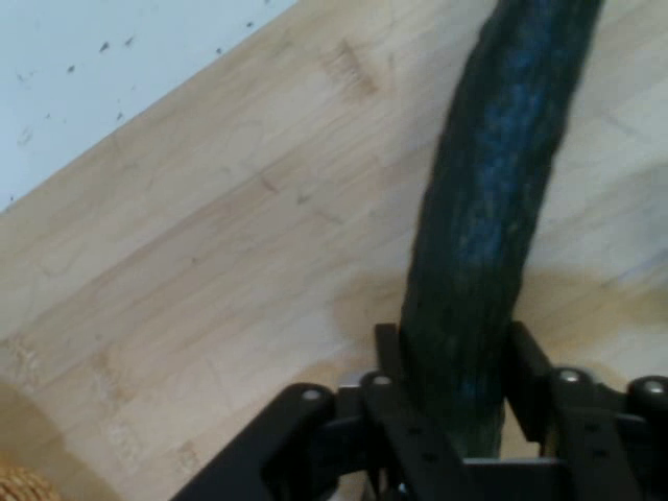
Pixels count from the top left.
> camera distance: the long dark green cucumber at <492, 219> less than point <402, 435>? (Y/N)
N
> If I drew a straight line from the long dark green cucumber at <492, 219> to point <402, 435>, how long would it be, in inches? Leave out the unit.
3
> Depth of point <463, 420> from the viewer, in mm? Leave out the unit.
167
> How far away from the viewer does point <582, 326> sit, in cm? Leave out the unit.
21
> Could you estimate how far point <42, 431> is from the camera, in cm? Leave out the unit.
25
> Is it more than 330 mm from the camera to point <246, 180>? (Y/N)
N
